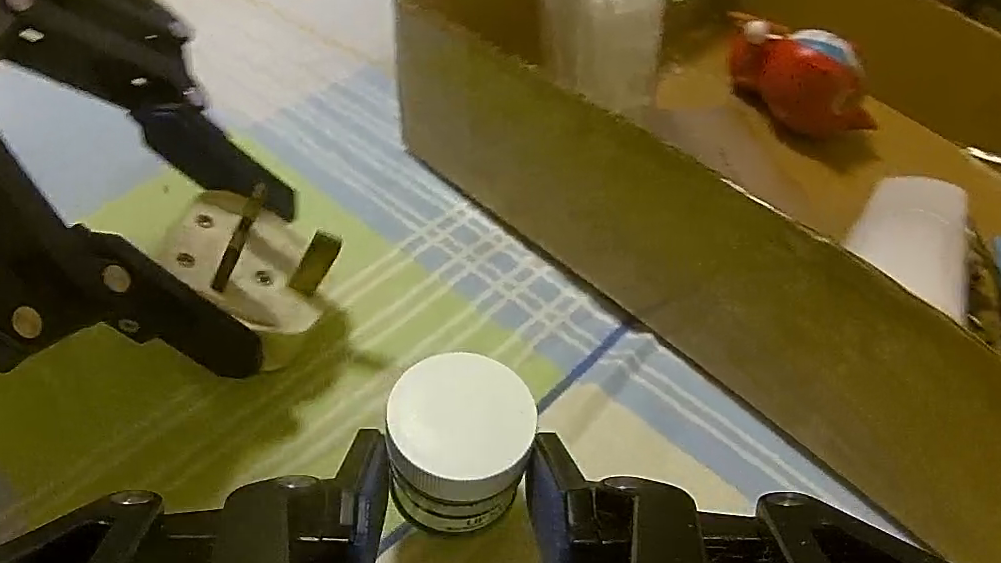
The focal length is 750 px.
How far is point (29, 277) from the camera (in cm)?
13.8
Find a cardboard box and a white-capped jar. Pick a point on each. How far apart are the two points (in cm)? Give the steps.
Cardboard box: pixel (872, 380), depth: about 15.0 cm
White-capped jar: pixel (461, 416), depth: about 13.0 cm
Gap across the image: about 9.3 cm
Depth gap = 15.0 - 13.0 = 2.0 cm
Total distance = sqrt(gap across the image^2 + depth gap^2) = sqrt(9.3^2 + 2.0^2) = 9.5 cm
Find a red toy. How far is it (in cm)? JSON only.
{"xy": [806, 77], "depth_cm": 26.6}
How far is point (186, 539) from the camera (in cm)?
8.4
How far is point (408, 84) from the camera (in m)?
0.25
